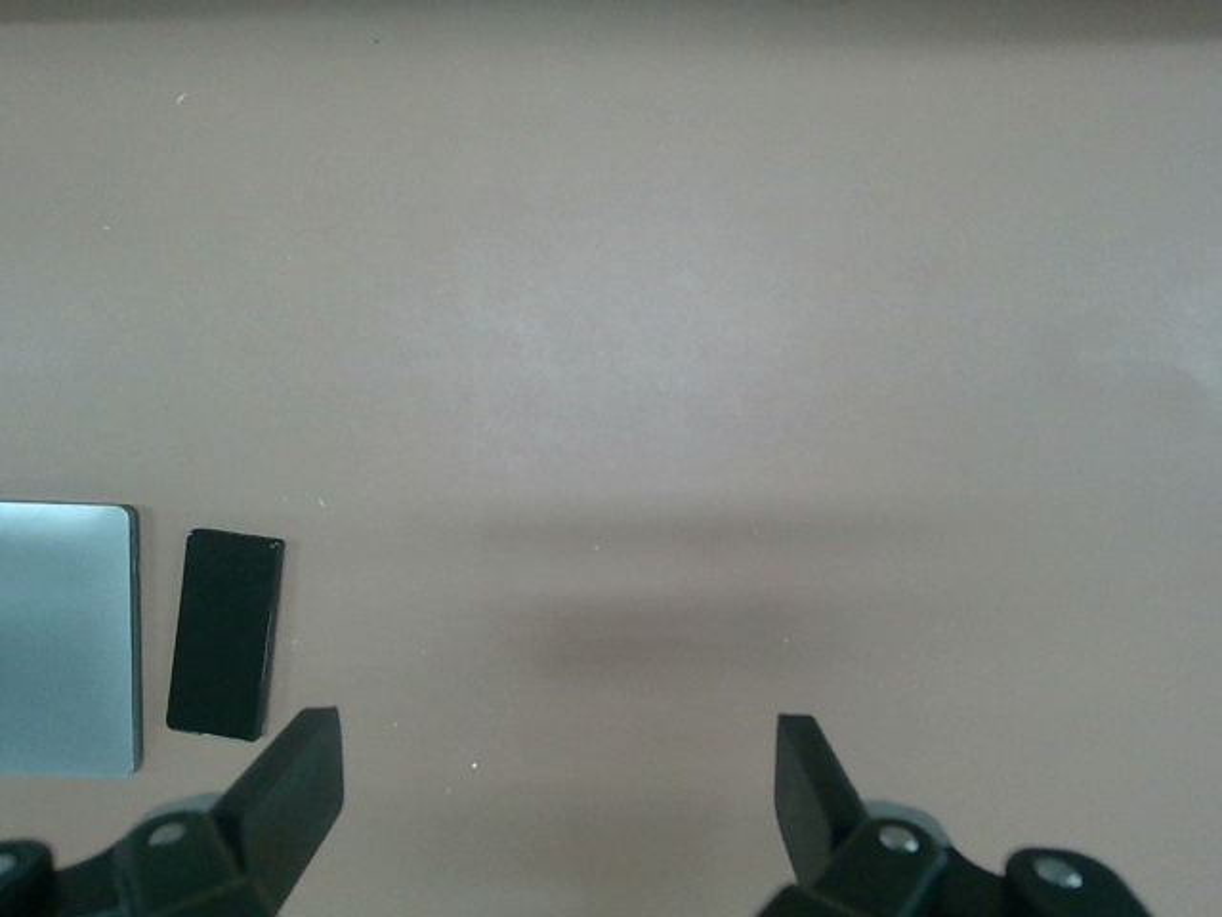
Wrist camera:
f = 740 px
Q1. Let's figure out how wide the phone seen at column 226, row 633 is. No need to be exact. Write numbers in words.
A1. seven centimetres

Q2. I'm curious how long the phone seen at column 226, row 633 is. No need to be exact. Write numbers in words.
A2. sixteen centimetres

